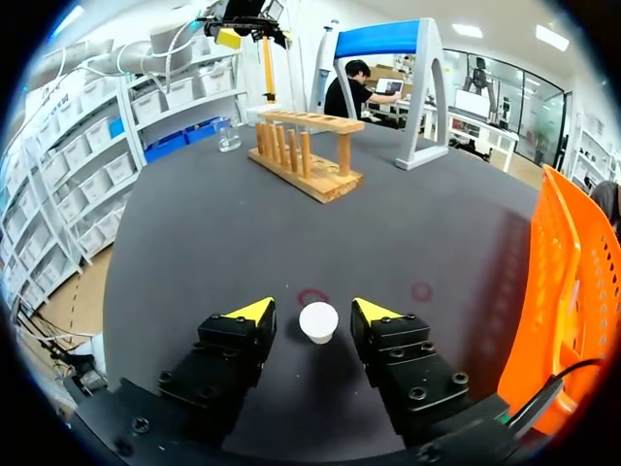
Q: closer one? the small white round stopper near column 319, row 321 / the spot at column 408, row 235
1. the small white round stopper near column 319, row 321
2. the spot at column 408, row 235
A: 1.
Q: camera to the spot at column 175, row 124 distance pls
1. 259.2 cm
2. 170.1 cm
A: 2.
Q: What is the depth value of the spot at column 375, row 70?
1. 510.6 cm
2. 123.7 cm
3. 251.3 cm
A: 3.
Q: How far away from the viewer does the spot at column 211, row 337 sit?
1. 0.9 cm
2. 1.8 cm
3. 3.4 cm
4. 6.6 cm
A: 4.
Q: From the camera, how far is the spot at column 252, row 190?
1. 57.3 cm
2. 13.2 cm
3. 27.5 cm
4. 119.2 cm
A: 3.
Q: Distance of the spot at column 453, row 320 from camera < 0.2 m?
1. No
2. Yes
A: 2.
